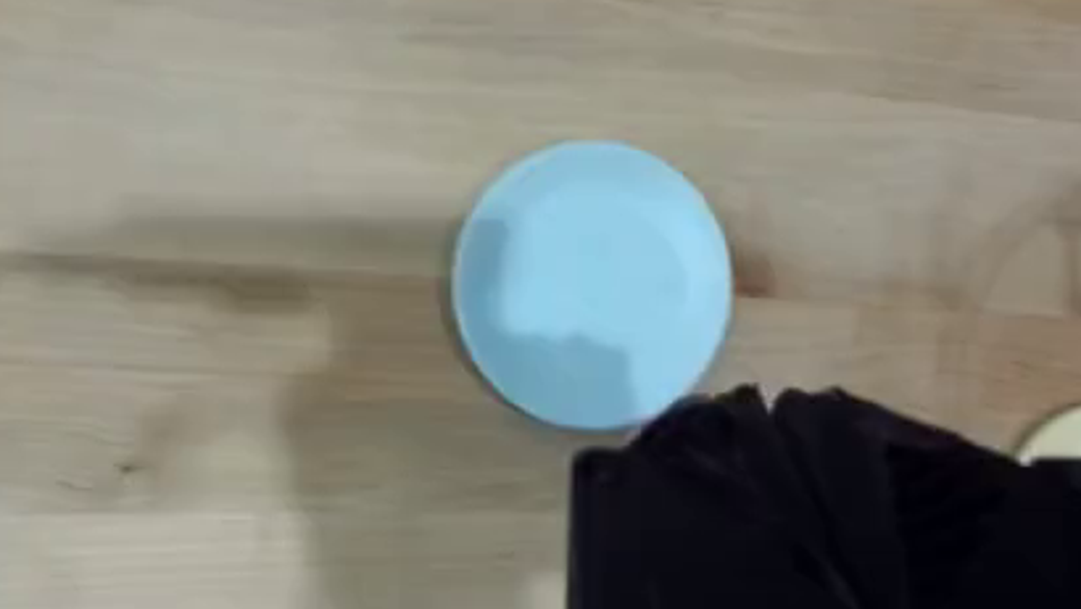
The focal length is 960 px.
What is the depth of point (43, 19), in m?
0.34
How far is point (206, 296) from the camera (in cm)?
34.9
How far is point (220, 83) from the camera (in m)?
0.35
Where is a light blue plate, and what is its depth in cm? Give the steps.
Position in the image: (594, 264)
Edges: (590, 143), (590, 428)
Span in the image = 428 − 143 = 285 px
Actual span ≈ 11.2 cm
Depth = focal length × actual span ÷ span in the image = 960 × 11.2 ÷ 285 = 37.7 cm
